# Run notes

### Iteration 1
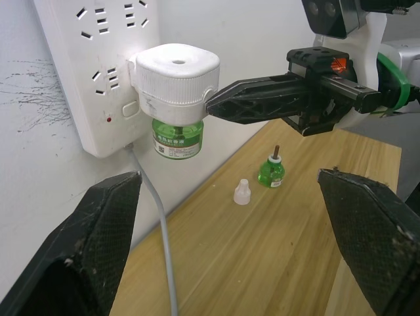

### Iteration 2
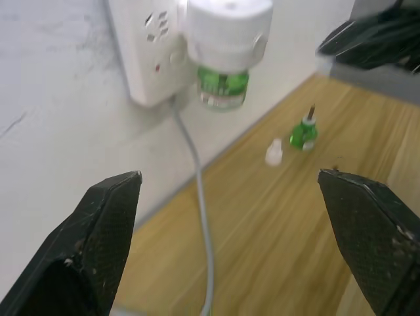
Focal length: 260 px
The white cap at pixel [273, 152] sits 40.9 centimetres from the camera.
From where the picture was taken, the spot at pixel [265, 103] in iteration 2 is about 50.2 centimetres away.
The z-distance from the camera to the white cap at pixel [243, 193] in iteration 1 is 40.7 centimetres.
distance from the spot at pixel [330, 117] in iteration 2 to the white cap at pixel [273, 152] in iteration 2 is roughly 19.6 centimetres
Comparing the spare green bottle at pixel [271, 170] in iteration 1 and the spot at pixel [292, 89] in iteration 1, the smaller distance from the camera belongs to the spot at pixel [292, 89] in iteration 1.
